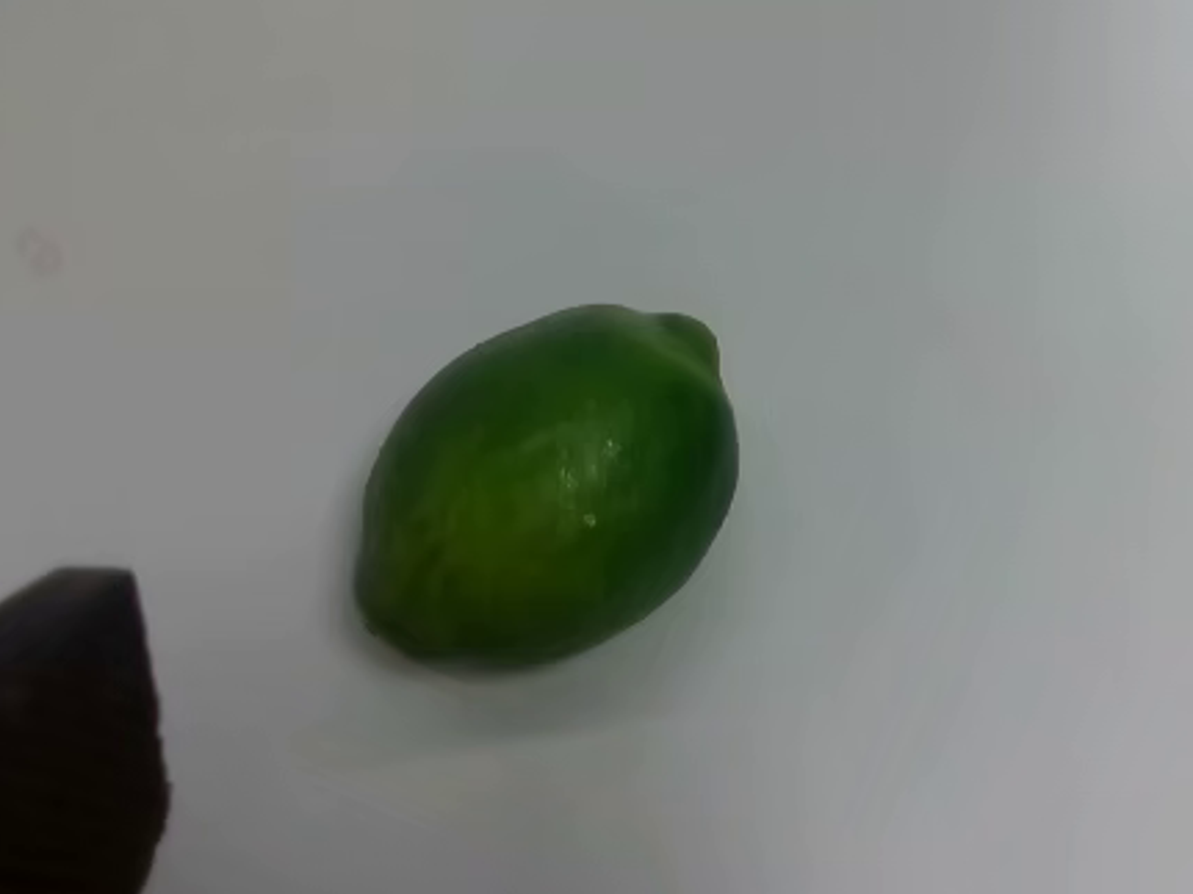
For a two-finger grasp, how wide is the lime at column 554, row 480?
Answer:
Close to 3.0 in.
